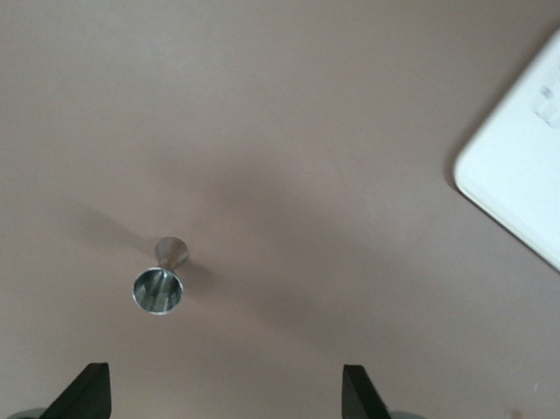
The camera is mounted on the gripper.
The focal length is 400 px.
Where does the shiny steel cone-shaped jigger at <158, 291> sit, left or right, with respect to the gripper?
left

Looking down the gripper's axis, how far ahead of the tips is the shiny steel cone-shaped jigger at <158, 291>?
22.7 cm

